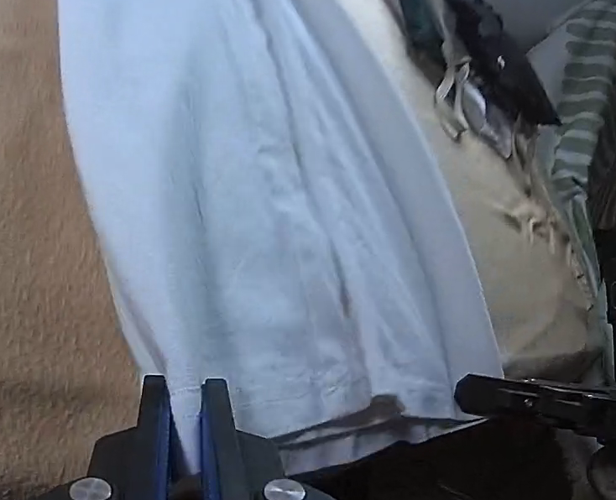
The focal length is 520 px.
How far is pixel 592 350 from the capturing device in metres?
0.666

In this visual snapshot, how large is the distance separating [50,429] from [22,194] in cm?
6.7

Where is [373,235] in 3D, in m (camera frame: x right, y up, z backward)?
(0.032, 0.007, -0.243)

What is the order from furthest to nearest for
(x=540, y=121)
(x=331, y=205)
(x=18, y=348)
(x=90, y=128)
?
(x=540, y=121) → (x=331, y=205) → (x=90, y=128) → (x=18, y=348)

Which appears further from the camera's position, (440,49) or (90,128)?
(440,49)

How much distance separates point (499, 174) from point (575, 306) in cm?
22.5

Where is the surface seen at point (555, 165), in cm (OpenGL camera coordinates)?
(52.1, 16.4, -96.1)

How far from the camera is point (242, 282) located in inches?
6.83

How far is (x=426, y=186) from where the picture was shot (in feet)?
0.946

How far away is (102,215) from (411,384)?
148 mm

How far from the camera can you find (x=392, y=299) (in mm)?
232

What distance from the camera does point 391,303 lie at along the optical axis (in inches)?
9.04

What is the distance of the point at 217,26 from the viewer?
0.234 m

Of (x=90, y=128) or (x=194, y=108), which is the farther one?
(x=194, y=108)

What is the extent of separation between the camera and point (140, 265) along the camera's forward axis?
0.466ft

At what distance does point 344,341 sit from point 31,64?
0.154 m

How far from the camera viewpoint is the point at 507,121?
0.600 metres

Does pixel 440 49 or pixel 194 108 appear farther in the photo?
pixel 440 49

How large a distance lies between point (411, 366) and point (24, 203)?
0.171 m

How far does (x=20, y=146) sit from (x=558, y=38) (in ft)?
3.614

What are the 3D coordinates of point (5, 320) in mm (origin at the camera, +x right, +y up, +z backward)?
(-75, -18, -111)

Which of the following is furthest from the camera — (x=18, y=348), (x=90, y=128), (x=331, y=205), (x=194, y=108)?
(x=331, y=205)

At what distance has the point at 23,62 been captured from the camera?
0.145 metres
